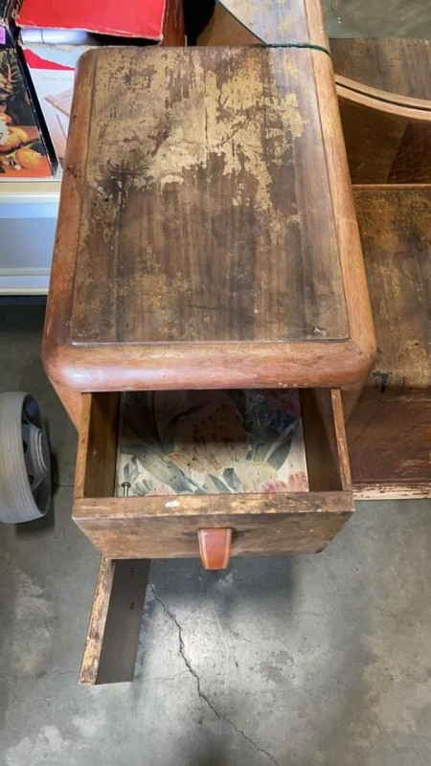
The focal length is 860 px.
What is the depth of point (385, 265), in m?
1.26
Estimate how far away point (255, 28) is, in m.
1.06
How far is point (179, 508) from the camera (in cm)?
89.6
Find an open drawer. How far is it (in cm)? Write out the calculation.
Pixel: (208, 507)
Opposite edges: (76, 498), (350, 486)
Size in the image = √((350 − 76)² + (498 − 486)²) = 274 px
Real size ≈ 30.0 cm
Depth = focal length × real size / size in the image = 860 × 30.0 / 274 = 94.2 cm
